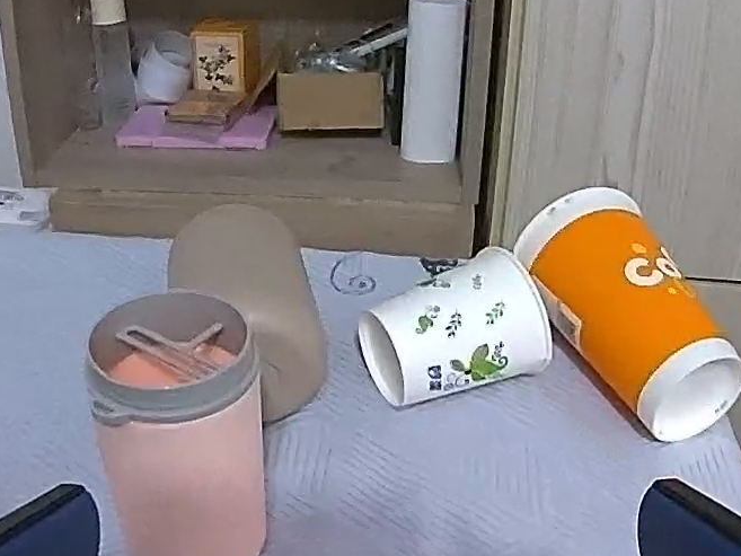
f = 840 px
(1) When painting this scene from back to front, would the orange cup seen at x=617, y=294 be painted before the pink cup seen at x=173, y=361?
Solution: yes
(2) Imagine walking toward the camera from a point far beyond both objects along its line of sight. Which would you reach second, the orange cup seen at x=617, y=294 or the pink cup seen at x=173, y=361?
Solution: the pink cup
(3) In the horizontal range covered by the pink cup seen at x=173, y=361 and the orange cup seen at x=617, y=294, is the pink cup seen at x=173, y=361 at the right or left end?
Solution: left
